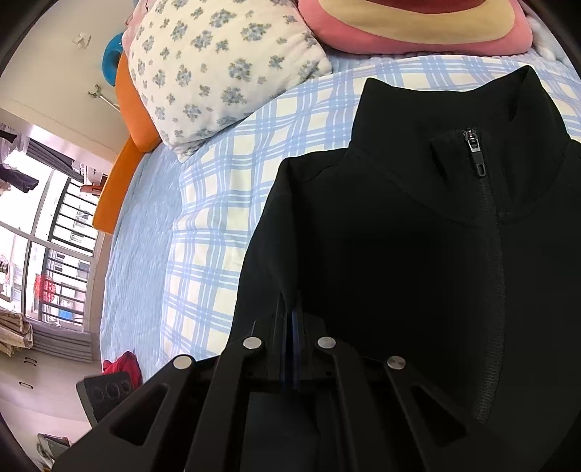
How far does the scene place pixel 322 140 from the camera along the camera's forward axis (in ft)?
0.67

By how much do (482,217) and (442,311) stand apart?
0.201ft

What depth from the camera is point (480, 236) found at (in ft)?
0.32

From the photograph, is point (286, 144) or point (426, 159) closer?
point (426, 159)

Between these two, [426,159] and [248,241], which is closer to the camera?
[426,159]

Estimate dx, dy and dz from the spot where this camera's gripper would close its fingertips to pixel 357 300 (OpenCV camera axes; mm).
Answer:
(42, 1, 6)

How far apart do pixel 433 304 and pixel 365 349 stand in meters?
0.05

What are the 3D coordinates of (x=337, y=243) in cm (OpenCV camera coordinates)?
(3.2, 0.2, 15.2)

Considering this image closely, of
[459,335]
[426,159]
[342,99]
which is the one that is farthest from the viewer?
[342,99]

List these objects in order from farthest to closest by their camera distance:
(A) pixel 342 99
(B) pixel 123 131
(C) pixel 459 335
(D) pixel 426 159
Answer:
(B) pixel 123 131, (A) pixel 342 99, (D) pixel 426 159, (C) pixel 459 335

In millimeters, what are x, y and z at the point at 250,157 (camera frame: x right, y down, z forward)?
(-48, -102, 263)

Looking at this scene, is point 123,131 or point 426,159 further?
point 123,131

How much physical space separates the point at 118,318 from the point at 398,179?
0.71 m

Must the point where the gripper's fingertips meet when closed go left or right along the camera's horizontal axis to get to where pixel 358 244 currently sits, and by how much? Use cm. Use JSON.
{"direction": "right", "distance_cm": 4.4}

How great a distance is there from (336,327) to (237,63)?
0.34m

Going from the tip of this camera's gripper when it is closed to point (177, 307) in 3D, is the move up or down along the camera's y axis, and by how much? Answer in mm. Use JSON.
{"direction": "down", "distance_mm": 60}

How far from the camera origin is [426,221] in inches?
4.81

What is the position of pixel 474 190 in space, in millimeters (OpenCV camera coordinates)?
(112, -30, 100)

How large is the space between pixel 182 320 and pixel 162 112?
1.227 feet

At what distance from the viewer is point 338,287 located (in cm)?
14.4

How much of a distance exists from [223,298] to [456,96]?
309 millimetres

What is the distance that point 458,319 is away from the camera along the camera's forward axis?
0.314ft

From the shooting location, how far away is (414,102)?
13.4cm

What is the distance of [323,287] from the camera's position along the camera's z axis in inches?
5.84

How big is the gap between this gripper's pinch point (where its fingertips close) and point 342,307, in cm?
3.5

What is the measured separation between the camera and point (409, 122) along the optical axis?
0.13m

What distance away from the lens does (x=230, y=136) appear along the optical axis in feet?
0.94
